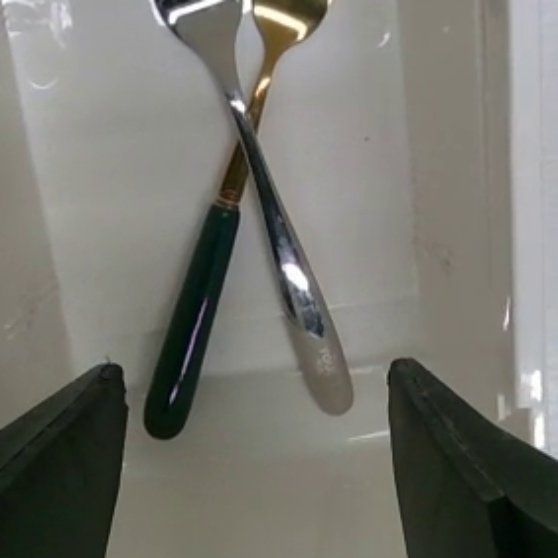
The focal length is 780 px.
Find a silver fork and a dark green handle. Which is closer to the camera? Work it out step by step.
Silver fork: pixel (198, 6), depth ≈ 23.6 cm
Dark green handle: pixel (182, 359), depth ≈ 25.9 cm
Comparison: 23.6 < 25.9
Closer to the camera: silver fork
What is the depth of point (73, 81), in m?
0.241
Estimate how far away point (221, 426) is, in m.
0.276
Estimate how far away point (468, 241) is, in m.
0.204
